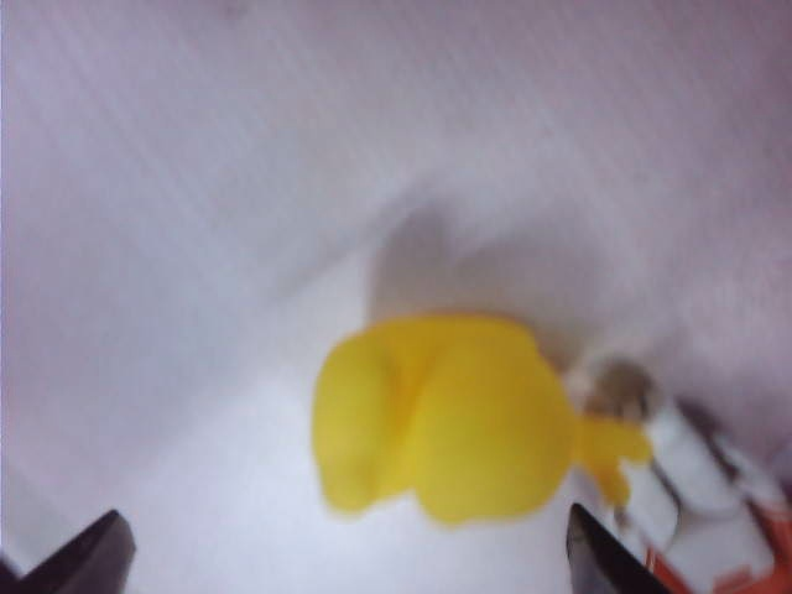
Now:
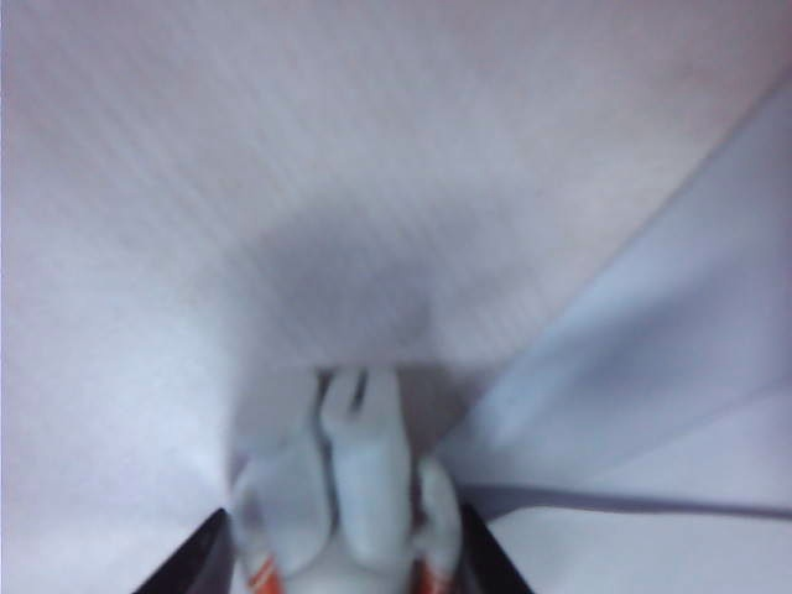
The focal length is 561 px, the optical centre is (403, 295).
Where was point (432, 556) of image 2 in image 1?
out of view
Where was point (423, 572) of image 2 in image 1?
out of view
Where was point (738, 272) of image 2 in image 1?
out of view
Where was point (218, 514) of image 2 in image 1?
on the gripper
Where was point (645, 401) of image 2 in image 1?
out of view
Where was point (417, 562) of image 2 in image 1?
out of view
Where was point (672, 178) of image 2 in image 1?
out of view
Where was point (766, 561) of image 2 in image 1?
out of view
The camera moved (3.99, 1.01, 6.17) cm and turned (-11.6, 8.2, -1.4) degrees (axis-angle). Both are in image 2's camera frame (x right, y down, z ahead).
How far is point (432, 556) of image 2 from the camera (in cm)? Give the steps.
Match in image 1: out of view, so can't triangulate
Depth ≈ 9.0 cm
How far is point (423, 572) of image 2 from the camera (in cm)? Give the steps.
Match in image 1: out of view, so can't triangulate
Depth ≈ 9.1 cm
